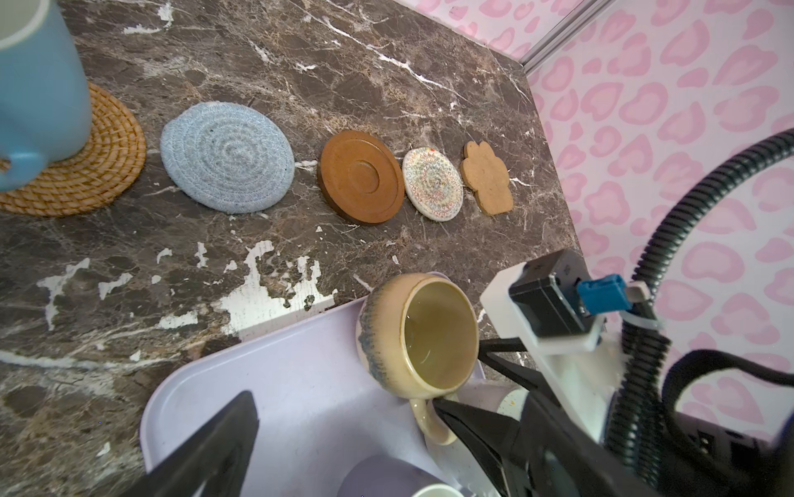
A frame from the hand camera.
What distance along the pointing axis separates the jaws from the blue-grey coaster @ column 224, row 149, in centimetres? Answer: around 20.6cm
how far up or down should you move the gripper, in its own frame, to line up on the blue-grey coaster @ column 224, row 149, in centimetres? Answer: up by 4.9cm
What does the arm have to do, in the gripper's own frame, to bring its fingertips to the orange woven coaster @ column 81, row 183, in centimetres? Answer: left by 21.7cm, up by 3.7cm and forward by 13.9cm
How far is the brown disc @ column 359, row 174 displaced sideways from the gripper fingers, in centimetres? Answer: left by 2.7cm
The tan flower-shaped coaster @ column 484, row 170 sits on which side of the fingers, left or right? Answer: right
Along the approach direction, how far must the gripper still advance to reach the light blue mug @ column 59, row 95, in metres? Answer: around 0.113m
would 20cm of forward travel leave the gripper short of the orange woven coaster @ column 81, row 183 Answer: no
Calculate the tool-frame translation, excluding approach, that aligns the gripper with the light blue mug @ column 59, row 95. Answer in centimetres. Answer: left by 17.8cm and up by 9.0cm
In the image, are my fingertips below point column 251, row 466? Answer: no
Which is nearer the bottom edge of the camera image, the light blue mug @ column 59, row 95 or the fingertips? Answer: the fingertips
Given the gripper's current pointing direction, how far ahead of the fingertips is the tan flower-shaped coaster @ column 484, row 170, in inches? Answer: around 15.8in
